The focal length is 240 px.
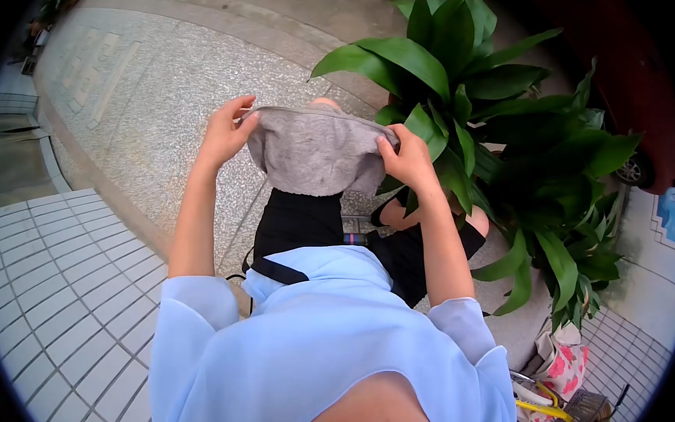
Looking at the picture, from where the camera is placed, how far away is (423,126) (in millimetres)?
404

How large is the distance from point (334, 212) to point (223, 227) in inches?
22.31

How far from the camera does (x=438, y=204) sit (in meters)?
0.32

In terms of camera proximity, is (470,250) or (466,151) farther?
(470,250)

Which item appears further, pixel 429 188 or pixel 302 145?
pixel 302 145

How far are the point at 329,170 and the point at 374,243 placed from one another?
22.4cm

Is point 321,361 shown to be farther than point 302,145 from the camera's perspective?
No

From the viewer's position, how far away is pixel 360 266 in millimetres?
419

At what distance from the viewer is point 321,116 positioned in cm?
37.7

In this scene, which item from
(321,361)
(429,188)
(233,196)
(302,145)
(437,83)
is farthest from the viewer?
(233,196)

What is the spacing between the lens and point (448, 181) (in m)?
0.41

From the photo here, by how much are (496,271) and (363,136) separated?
388 mm

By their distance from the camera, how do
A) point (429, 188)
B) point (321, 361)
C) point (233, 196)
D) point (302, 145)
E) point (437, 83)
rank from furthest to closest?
point (233, 196), point (437, 83), point (302, 145), point (429, 188), point (321, 361)

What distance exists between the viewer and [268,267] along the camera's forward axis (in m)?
0.42

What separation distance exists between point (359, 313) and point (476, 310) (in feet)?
0.62

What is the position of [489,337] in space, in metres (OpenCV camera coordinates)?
(0.206, 0.170, 0.240)

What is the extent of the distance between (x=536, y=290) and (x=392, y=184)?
132.5 centimetres

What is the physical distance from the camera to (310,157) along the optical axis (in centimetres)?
38.8

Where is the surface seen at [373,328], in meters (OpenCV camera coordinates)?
(0.034, 0.110, 0.202)

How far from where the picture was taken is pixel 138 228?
0.77 meters

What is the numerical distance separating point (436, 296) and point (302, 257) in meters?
0.24

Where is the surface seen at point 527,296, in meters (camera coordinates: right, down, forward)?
(0.525, 0.233, 0.468)

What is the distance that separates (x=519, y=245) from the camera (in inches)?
16.97
